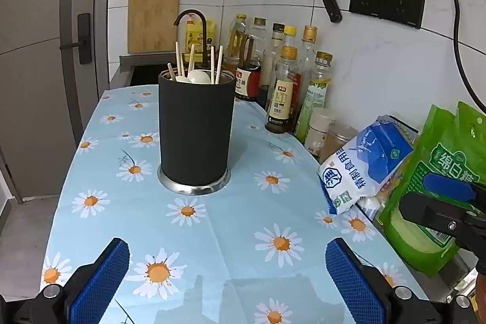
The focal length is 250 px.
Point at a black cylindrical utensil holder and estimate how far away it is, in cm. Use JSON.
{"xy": [196, 129], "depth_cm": 31.1}
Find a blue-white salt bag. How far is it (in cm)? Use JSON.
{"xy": [363, 165], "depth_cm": 35.8}
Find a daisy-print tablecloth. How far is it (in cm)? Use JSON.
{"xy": [220, 237], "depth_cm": 30.2}
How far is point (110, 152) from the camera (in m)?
0.433
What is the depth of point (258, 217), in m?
0.337
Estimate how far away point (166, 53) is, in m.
1.139
